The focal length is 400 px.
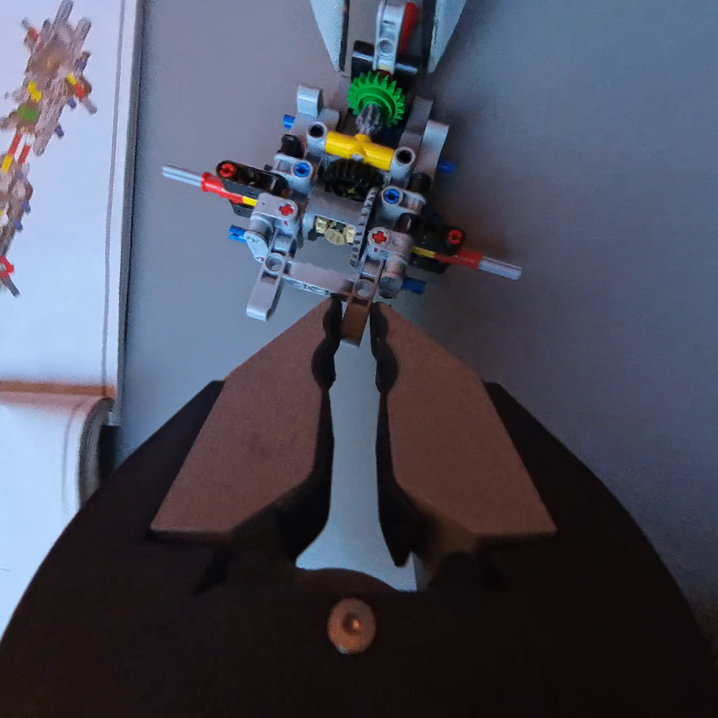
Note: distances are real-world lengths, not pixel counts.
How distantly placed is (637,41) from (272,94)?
0.497ft

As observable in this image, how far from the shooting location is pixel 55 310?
0.643ft

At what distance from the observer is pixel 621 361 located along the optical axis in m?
0.155

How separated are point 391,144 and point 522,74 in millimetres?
65

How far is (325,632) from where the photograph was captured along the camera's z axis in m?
0.051

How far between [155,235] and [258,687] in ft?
0.639

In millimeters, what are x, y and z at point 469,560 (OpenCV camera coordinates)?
(16, 30, 62)

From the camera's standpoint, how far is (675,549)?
0.494ft

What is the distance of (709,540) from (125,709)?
18.5 centimetres

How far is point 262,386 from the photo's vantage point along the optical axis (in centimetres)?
9.4

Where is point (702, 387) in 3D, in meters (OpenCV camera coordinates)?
(0.125, 0.010, 0.150)

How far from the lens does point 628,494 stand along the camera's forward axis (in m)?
0.154

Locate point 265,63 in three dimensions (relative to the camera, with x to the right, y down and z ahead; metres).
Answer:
(-0.044, -0.138, 0.182)

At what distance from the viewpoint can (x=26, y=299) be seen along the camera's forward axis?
19.9 cm

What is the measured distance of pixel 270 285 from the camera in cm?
13.9

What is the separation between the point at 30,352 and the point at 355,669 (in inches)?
8.85

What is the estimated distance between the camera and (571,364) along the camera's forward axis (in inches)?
6.21
